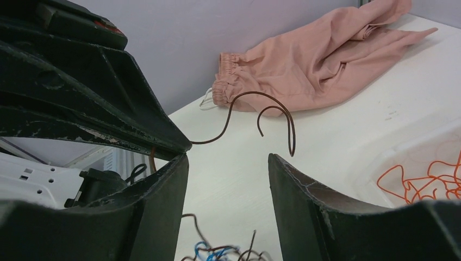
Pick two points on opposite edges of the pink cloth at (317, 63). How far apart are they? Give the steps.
Physical size ≈ 43.5 cm
Opposite edges: (215, 103), (403, 31)
Size in pixels = sqrt((403 - 215)^2 + (103 - 31)^2) = 201 px
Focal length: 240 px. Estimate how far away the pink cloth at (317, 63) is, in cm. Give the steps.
Distance = focal length * physical size / size in pixels = 240 * 43.5 / 201 = 51.9 cm
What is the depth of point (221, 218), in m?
0.402
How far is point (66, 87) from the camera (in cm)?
10.7
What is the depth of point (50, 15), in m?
0.113
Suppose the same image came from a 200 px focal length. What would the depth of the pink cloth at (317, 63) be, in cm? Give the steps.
Distance = focal length * physical size / size in pixels = 200 * 43.5 / 201 = 43.3 cm
